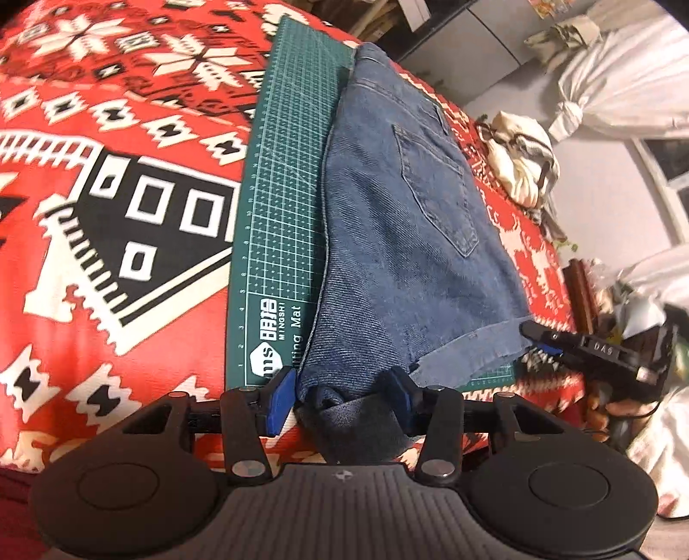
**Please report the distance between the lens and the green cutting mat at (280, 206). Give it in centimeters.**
20.2 centimeters

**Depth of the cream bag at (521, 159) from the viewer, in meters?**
0.462 meters

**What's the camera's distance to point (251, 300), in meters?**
0.172 meters

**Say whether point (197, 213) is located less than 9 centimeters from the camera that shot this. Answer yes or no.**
no

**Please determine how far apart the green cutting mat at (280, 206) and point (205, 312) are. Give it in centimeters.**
8.8 centimeters

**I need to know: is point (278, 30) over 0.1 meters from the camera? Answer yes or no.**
yes

